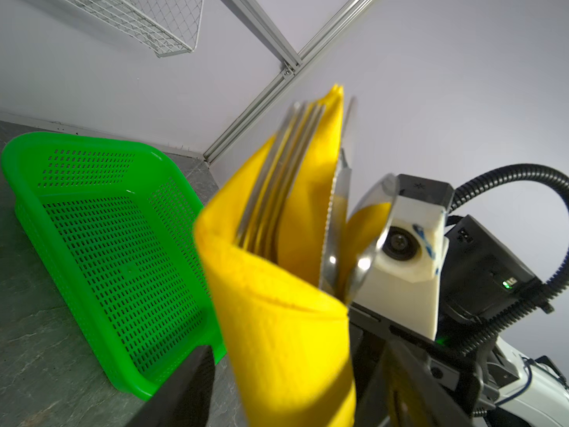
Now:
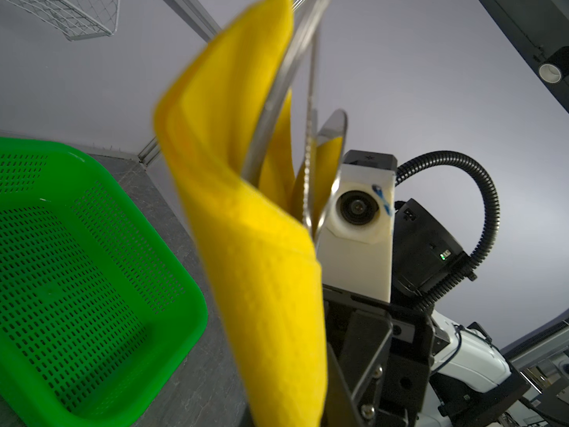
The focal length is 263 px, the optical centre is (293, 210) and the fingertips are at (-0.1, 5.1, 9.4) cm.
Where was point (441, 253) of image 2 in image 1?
[504, 281]
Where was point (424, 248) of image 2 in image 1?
[481, 275]
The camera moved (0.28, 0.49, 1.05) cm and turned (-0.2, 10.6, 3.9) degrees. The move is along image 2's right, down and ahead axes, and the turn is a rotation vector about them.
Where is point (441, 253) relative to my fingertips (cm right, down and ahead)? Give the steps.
In image 1: (504, 281)
Lens distortion: small
With the camera's turn undone = (504, 281) rotated by (0.2, -10.6, -3.9) degrees = (437, 261)
Shift in y = 261 − 253 = 8 px, too small to triangulate
Depth ≈ 20.5 cm
Right of the camera ≈ 11.6 cm
Down from the camera ≈ 3.2 cm
Offset = (right, down, depth) − fingertips = (11.6, 3.2, 20.5) − (-0.1, 5.1, 9.4) = (11.7, -1.9, 11.1) cm
Would closing now pinch that exact spot? no
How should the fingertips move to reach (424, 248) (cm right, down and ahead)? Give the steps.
In image 1: (481, 275)
Lens distortion: small
With the camera's turn undone = (481, 275) rotated by (0.2, -10.6, -3.9) degrees = (419, 257)
Shift in y = 257 − 248 = 9 px, too small to triangulate
Depth ≈ 20.6 cm
Right of the camera ≈ 10.2 cm
Down from the camera ≈ 2.8 cm
Offset = (right, down, depth) − fingertips = (10.2, 2.8, 20.6) − (-0.1, 5.1, 9.4) = (10.3, -2.3, 11.2) cm
Would closing now pinch that exact spot? no
